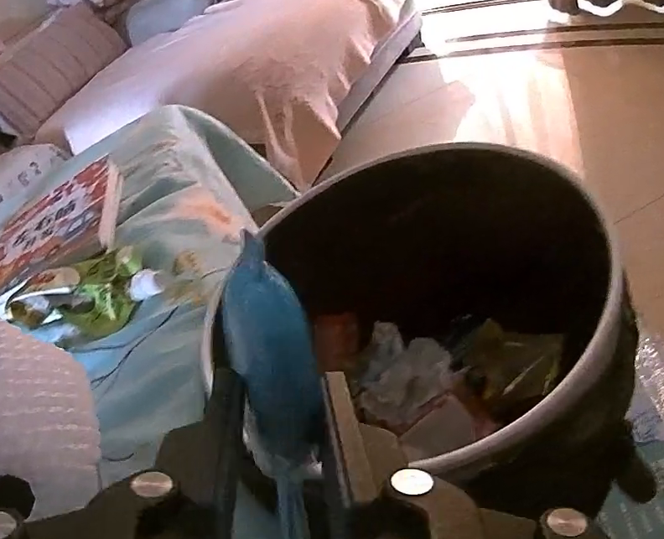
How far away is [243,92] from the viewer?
3.498 feet

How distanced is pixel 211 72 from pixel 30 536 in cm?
119.9

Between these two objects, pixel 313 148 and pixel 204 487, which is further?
pixel 313 148

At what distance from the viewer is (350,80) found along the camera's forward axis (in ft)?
4.276

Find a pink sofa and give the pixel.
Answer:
(264,54)

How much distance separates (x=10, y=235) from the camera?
0.477 meters

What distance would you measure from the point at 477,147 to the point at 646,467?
0.185 m

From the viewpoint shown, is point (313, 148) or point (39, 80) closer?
point (313, 148)

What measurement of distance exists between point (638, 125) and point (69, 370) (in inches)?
46.88

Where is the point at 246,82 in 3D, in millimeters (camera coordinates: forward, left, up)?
(1075, 183, 411)

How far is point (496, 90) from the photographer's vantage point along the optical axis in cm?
131.6

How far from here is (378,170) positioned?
0.987 feet

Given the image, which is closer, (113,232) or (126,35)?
(113,232)

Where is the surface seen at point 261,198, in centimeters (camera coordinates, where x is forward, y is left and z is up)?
(82.4, 11.2, 11.5)

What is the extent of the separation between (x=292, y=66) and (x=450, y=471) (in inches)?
44.05

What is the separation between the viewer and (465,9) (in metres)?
1.853

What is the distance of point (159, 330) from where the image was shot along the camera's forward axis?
30.2 cm

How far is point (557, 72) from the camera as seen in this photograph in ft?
4.166
